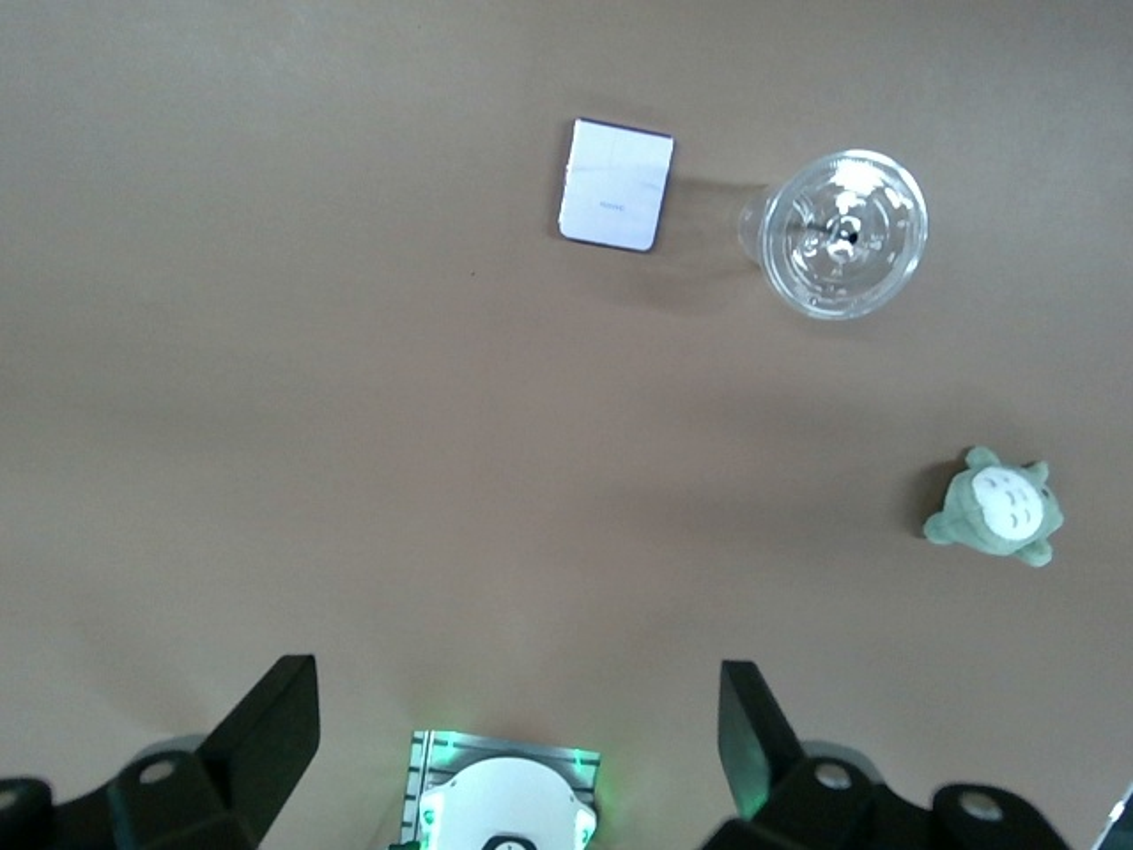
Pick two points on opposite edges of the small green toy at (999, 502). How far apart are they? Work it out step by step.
True span ≈ 7.4 cm
Endpoints: (986, 551), (1009, 466)
Apparent span = sqrt((1009 - 986)^2 + (551 - 466)^2) = 88 px
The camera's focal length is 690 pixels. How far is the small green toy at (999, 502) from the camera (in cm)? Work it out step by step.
Distance from the camera = focal length * true span / apparent span = 690 * 7.4 / 88 = 58.0 cm
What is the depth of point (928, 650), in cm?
67.6
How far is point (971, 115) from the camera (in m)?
0.518
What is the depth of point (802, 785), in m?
0.103
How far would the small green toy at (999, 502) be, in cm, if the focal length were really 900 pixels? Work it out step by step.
Distance from the camera = focal length * true span / apparent span = 900 * 7.4 / 88 = 75.7 cm
